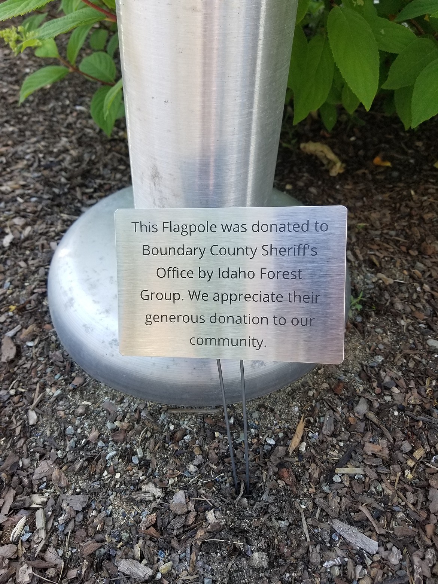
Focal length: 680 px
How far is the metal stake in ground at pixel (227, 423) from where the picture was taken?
0.512 m.
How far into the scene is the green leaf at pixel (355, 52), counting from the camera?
0.529 m.
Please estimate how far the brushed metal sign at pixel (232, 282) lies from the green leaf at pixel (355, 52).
0.218 m.
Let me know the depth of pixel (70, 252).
0.667 m.
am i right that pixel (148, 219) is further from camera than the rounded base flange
Nope.
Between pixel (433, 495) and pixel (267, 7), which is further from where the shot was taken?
Pixel (433, 495).
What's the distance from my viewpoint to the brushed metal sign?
0.459 m.
